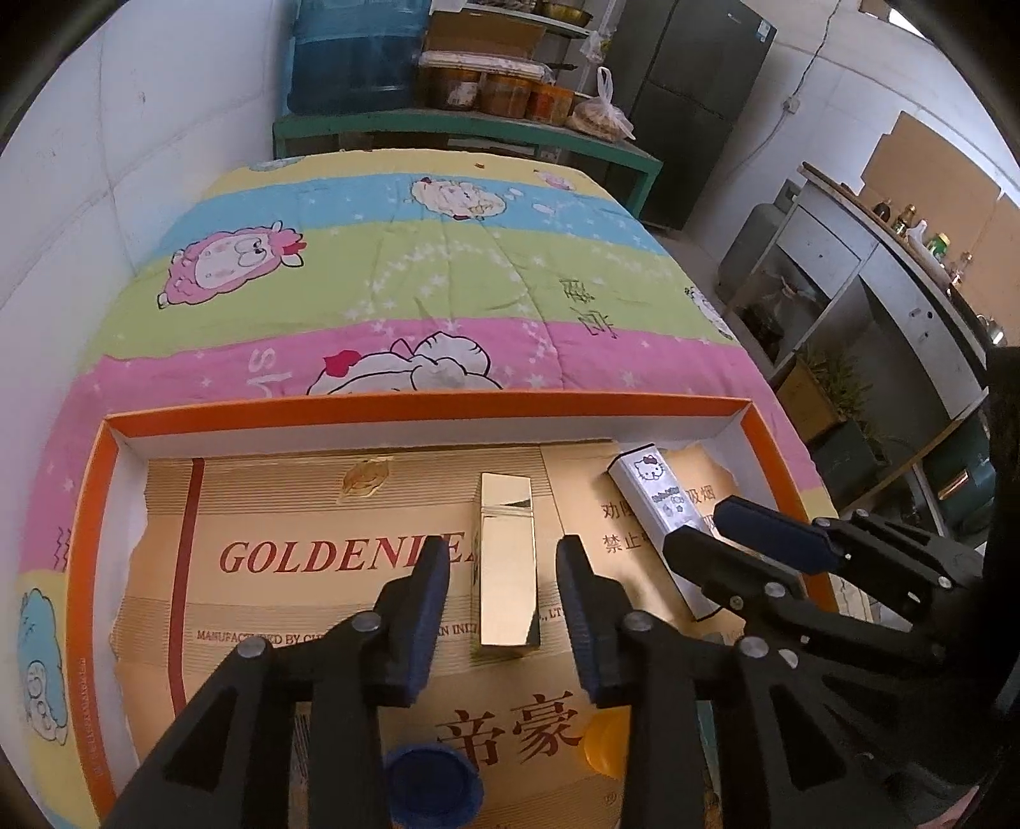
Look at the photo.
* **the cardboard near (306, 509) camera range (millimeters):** 128
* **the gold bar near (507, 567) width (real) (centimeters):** 1.8
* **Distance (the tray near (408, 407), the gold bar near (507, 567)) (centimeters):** 6.3
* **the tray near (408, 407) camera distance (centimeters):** 13.2
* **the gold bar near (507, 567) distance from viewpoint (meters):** 0.115
